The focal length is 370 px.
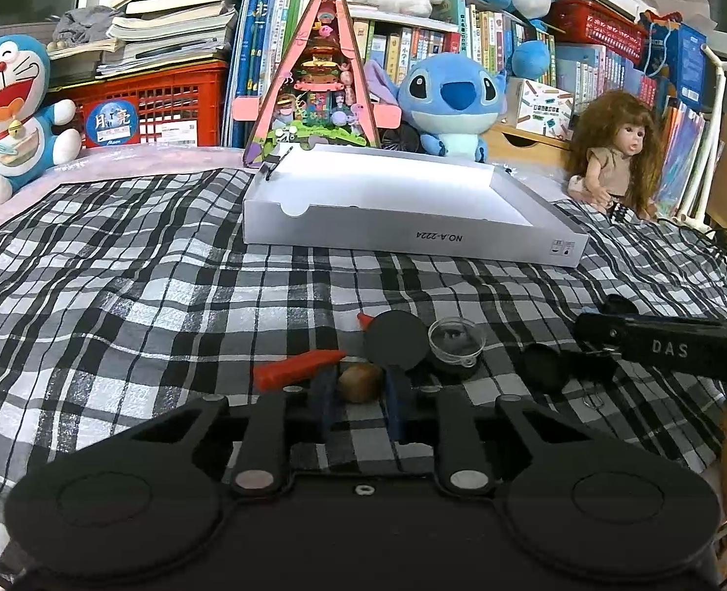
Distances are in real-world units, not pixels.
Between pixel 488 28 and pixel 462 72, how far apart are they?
234 millimetres

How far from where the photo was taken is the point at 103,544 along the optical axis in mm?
35

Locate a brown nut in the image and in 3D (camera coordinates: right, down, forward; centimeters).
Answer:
[359,383], at (-0.2, 3.8, 15.5)

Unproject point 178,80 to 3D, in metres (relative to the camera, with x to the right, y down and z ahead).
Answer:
(-0.271, -0.312, 0.419)

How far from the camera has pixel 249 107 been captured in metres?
0.431

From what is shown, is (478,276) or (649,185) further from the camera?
(649,185)

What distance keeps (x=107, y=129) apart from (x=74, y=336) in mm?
486

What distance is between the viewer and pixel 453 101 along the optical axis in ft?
1.375

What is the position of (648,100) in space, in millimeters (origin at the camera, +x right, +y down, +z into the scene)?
(639, -429, 541)

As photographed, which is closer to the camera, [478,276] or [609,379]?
[609,379]

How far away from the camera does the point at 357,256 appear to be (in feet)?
0.882

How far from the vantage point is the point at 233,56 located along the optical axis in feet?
1.429

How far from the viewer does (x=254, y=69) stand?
454 mm

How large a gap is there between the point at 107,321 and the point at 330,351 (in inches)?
4.96

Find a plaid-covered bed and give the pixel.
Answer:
(120, 289)

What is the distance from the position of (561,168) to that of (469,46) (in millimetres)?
281

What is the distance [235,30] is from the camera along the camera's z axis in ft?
1.384

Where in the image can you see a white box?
(406, 205)

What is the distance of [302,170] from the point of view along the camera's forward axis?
1.347 ft

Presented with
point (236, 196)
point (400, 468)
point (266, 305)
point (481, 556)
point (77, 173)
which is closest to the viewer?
point (481, 556)
